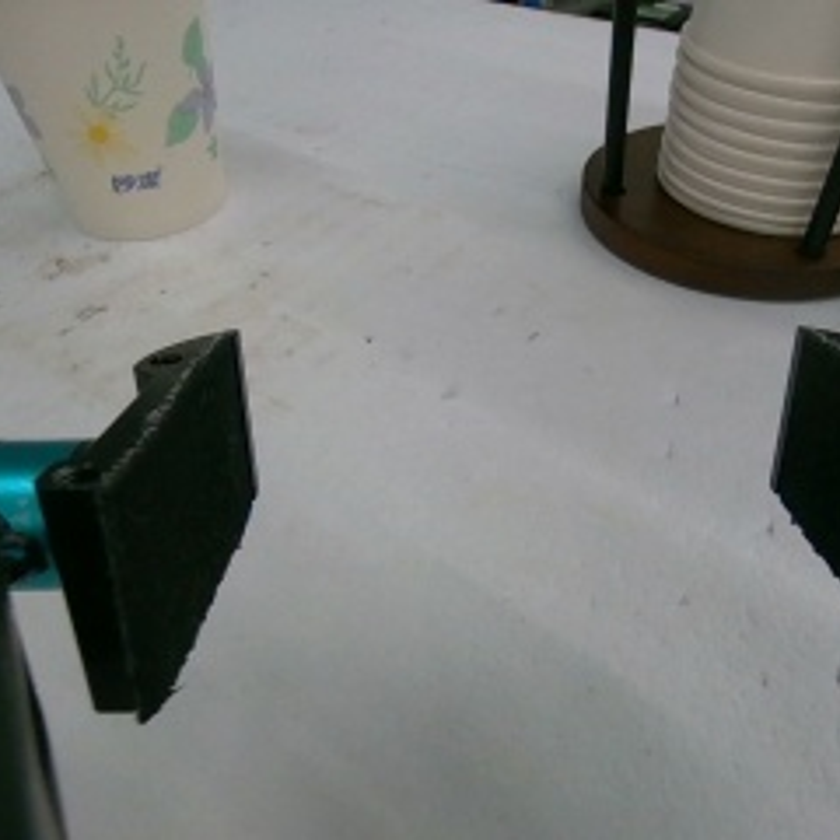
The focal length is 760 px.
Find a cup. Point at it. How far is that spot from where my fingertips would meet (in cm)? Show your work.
Where the fingertips would meet: at (513, 477), depth ≈ 11.2 cm
Cup: at (103, 61), depth ≈ 21.0 cm
Forward = object depth - fingertip depth = 21.0 - 11.2 = 9.8 cm
Right of the fingertips ≈ -10.6 cm
Down from the fingertips ≈ -10.8 cm
Straight-line distance = sqrt(forward^2 + right^2 + down^2) = sqrt(9.8^2 + (-10.6)^2 + (-10.8)^2) = 18.0 cm
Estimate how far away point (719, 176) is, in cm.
21.8
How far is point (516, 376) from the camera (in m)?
0.20
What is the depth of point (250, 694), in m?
0.13
